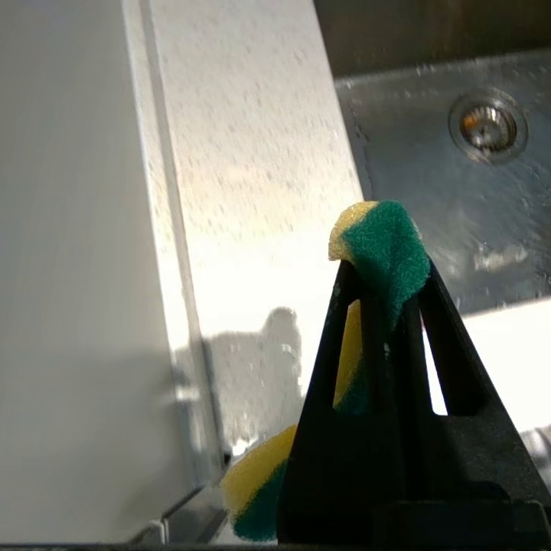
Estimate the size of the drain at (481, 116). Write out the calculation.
True size ≈ 11.9 cm
Edge pixels: (470, 92), (504, 161)
Apparent size = √((504 − 470)² + (161 − 92)²) = 77 px
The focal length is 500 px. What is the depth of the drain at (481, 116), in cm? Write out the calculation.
Depth = focal length × true size / apparent size = 500 × 11.9 / 77 = 77.3 cm
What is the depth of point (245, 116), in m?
0.45
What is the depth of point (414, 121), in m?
0.73
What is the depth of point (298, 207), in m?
0.44
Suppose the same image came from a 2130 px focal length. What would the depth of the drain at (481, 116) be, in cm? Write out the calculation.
Depth = focal length × true size / apparent size = 2130 × 11.9 / 77 = 329.2 cm
